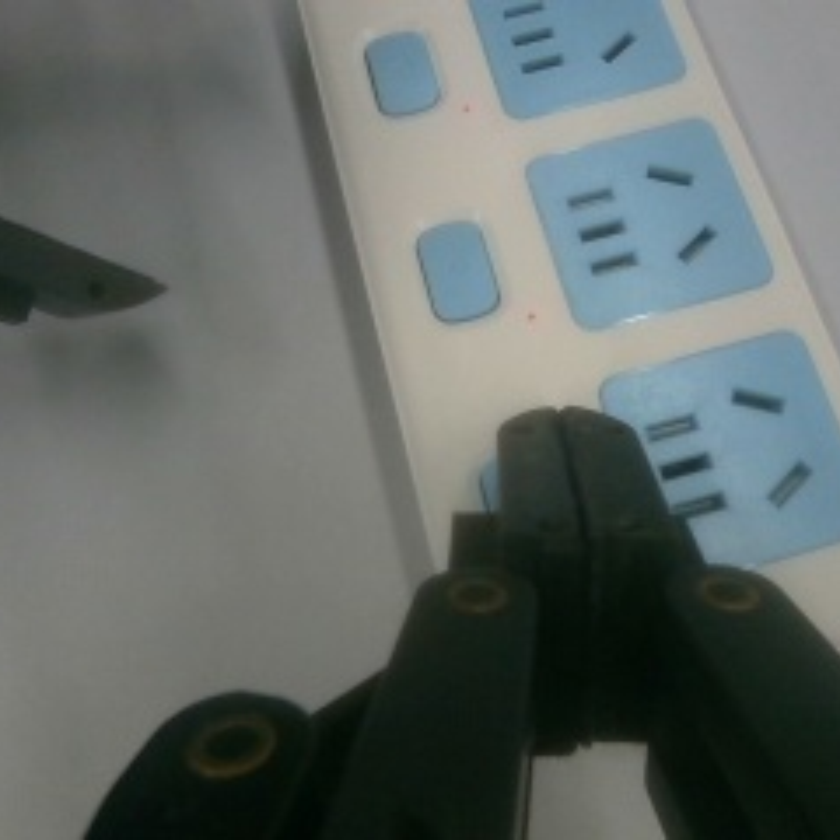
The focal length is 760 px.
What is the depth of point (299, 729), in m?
0.058
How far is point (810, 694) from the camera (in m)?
0.058
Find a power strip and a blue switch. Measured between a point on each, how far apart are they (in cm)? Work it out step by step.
Power strip: at (582, 271), depth ≈ 12.7 cm
Blue switch: at (397, 54), depth ≈ 14.2 cm
Offset across the image ≈ 5.5 cm
Depth offset = 14.2 - 12.7 = 1.5 cm
Distance = sqrt(offset across the image^2 + depth offset^2) = sqrt(5.5^2 + 1.5^2) = 5.7 cm
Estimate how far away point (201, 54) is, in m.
0.179
